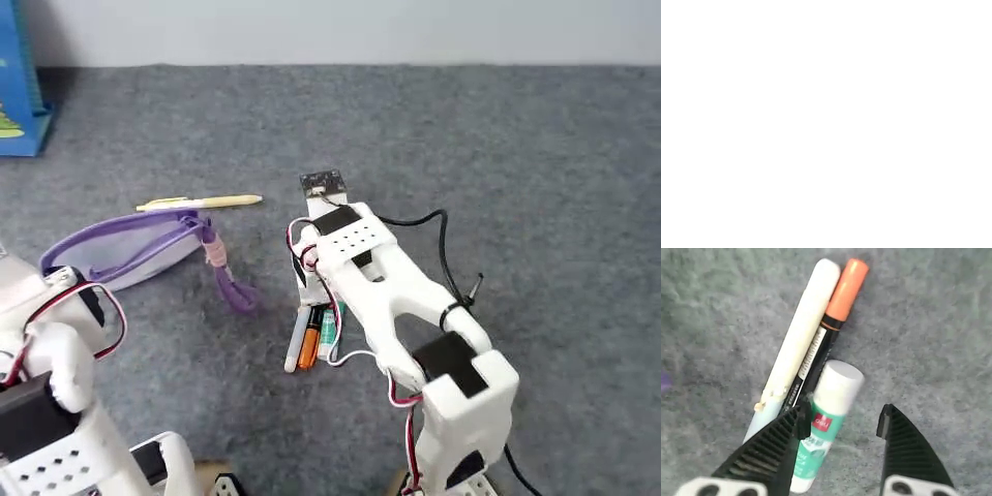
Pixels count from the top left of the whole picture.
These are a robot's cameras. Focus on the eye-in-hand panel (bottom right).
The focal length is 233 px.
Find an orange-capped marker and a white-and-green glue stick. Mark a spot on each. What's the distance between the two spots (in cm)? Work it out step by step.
Orange-capped marker: pixel (839, 294), depth ≈ 10.2 cm
White-and-green glue stick: pixel (827, 419), depth ≈ 11.8 cm
Offset in the image plane ≈ 5.8 cm
Depth offset = 11.8 - 10.2 = 1.6 cm
Total distance = √(offset in the image plane² + depth offset²) = √(5.8² + 1.6²) = 6.0 cm
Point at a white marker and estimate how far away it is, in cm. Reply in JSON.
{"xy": [801, 336], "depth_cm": 10.9}
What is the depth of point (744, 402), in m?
0.133
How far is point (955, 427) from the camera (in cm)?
13.9
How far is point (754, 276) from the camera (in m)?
0.108
